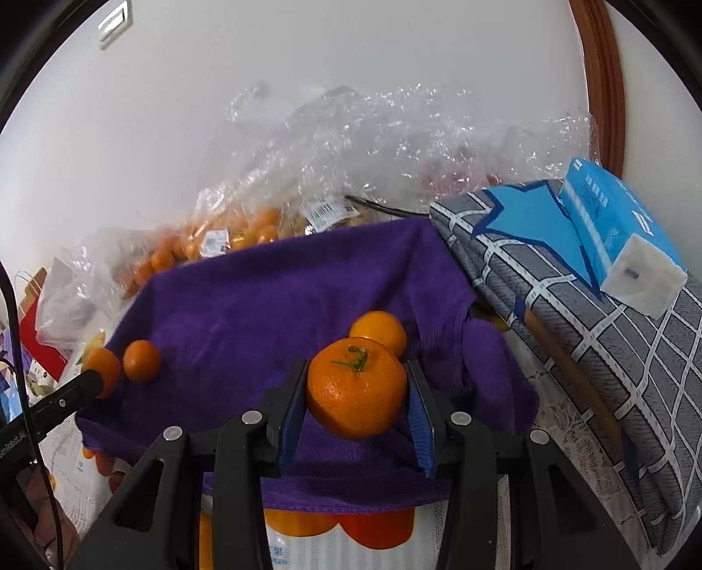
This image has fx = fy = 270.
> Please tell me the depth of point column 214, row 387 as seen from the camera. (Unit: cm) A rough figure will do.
17
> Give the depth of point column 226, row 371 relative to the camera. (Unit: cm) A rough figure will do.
18
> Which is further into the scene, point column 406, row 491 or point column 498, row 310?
point column 498, row 310
